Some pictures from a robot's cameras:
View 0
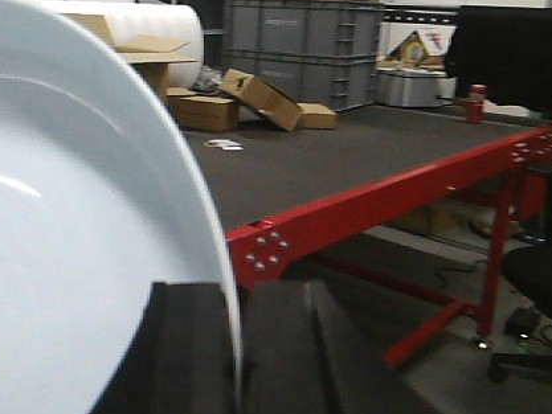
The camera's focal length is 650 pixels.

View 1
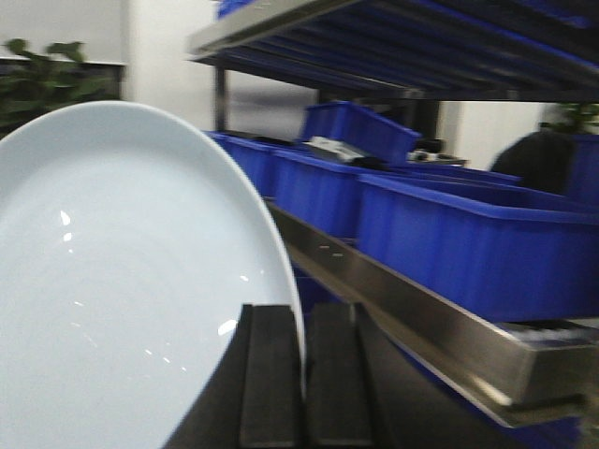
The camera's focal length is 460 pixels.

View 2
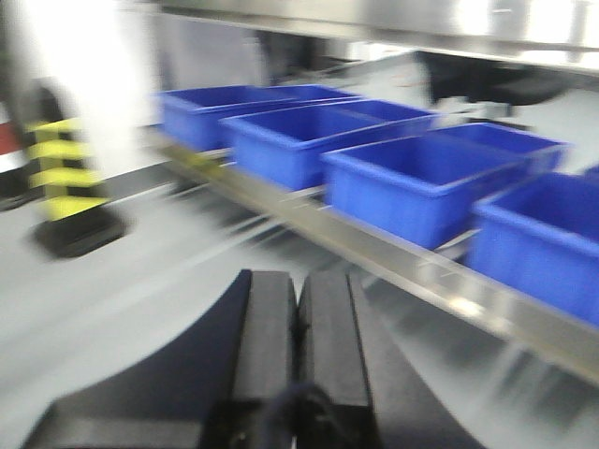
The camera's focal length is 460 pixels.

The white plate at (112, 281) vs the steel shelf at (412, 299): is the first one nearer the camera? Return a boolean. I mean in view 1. true
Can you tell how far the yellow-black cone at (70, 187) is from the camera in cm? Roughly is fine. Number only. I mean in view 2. 204
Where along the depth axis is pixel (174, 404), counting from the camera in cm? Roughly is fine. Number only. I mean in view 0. 8
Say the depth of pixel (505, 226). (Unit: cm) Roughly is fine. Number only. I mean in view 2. 92
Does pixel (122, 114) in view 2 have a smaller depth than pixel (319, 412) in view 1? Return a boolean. false
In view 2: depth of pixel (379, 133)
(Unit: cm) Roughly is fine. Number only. 144
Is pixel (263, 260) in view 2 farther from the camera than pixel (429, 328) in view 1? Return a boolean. true
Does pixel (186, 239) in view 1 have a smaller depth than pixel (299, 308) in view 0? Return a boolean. false
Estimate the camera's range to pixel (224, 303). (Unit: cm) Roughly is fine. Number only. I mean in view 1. 17
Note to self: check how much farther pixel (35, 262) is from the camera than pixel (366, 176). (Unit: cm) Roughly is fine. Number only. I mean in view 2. 74
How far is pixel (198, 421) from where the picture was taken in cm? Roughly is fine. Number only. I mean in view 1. 8
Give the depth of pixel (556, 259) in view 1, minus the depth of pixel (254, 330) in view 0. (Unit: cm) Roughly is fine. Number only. 58
